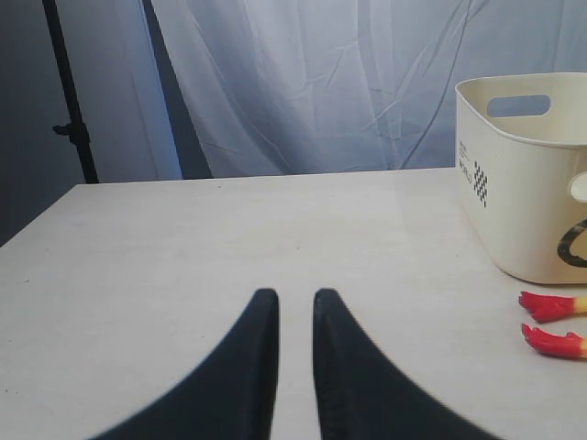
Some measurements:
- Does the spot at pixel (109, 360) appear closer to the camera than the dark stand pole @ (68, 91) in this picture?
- yes
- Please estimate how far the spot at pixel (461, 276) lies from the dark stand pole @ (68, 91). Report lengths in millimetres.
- 691 mm
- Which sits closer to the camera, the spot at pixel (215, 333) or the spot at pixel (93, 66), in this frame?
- the spot at pixel (215, 333)
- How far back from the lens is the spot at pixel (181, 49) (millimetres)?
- 847 mm
